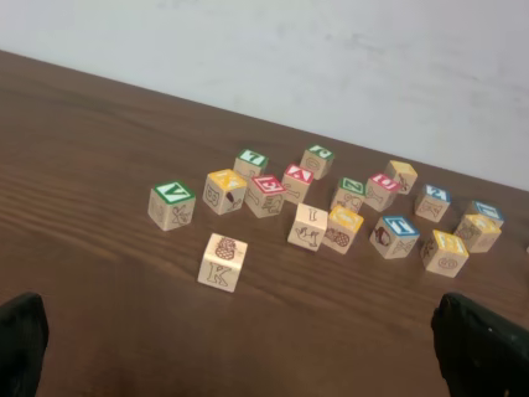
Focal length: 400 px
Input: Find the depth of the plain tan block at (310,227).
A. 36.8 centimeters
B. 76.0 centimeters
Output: A
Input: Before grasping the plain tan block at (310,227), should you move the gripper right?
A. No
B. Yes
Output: B
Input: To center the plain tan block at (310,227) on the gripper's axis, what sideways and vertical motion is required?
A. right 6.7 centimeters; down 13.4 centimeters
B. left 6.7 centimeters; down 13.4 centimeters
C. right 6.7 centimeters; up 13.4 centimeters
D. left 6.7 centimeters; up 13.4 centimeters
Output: A
